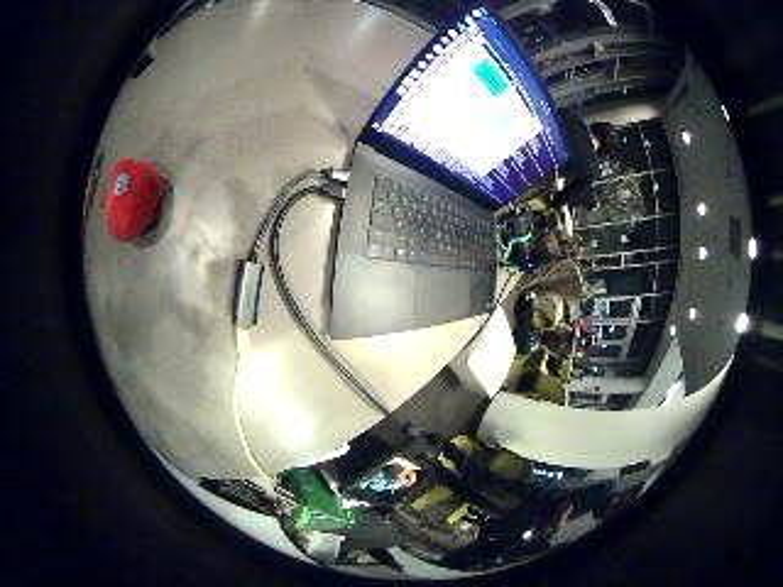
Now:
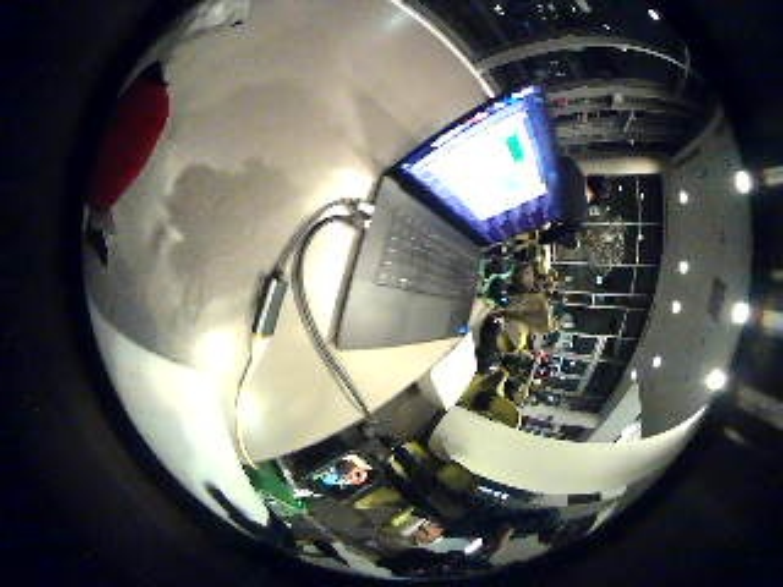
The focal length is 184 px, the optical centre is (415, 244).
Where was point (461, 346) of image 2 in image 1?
[492, 325]
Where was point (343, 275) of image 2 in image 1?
[327, 252]
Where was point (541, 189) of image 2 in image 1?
[537, 125]
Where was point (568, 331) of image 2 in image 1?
[603, 297]
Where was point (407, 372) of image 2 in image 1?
[431, 360]
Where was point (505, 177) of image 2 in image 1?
[491, 117]
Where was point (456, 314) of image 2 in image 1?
[476, 288]
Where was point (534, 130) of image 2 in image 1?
[504, 56]
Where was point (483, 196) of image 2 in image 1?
[474, 144]
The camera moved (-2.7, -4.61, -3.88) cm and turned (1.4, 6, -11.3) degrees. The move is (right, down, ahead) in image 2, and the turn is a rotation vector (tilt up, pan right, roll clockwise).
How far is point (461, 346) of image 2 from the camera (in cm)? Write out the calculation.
Same point in image 1: (492, 325)
Lens distortion: too large to triangulate
Depth: about 116.8 cm
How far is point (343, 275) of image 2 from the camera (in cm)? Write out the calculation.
Same point in image 1: (327, 252)
Lens distortion: small
Corrected for the turn = (327, 252) rotated by (-1.4, -6, 11.3) degrees = (302, 237)
Disparity in x = 302 - 343 = -41 px
Pixels from centre = 302 - 415 = -113 px
Depth = (focal length * move right - pixels from centre * move ahead) / disparity = (184 * (-2.7) - (-113) * (-3.88)) / (-41) = (-496.8 - 438.44) / (-41) = -935.24 / (-41) = 22.8 cm
